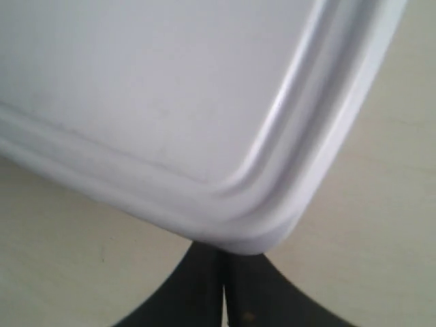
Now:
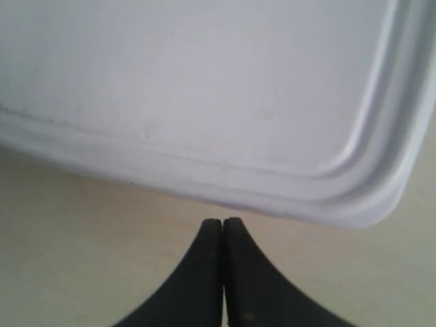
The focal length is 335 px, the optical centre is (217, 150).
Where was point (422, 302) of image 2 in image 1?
out of view
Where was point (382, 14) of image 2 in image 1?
out of view
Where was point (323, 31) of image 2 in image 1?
out of view
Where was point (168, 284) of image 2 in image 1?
on the gripper
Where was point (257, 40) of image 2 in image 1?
out of view
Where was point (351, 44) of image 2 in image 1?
out of view
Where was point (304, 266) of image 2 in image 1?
[374, 114]
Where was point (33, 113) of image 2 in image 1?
out of view
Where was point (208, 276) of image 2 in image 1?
on the gripper
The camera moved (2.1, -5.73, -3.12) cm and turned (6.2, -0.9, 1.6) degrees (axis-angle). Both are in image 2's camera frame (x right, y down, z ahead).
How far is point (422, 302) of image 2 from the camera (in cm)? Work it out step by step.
Match in image 1: out of view, so can't triangulate
Depth by eye: about 14.5 cm
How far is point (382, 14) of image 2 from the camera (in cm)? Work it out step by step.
Match in image 1: out of view, so can't triangulate
Depth by eye: about 15.1 cm
